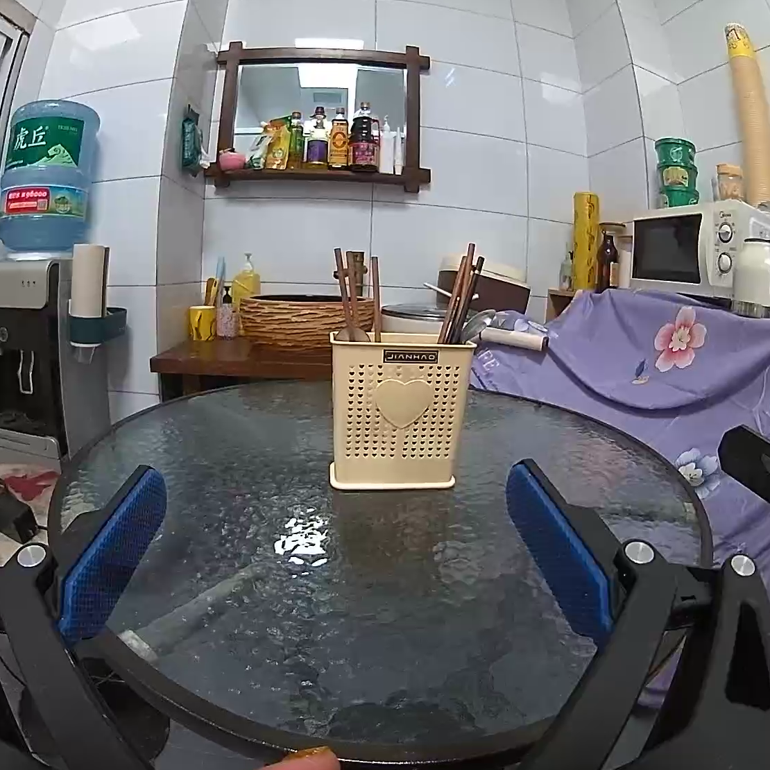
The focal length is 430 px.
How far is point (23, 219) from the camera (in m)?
0.786
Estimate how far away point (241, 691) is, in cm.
17.3
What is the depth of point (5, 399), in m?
0.841
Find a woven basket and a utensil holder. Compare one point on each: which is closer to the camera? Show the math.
Woven basket: at (293, 322), depth ≈ 106.0 cm
Utensil holder: at (401, 391), depth ≈ 40.8 cm
Comparison: 40.8 < 106.0
Answer: utensil holder
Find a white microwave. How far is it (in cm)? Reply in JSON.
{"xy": [682, 247], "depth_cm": 85.3}
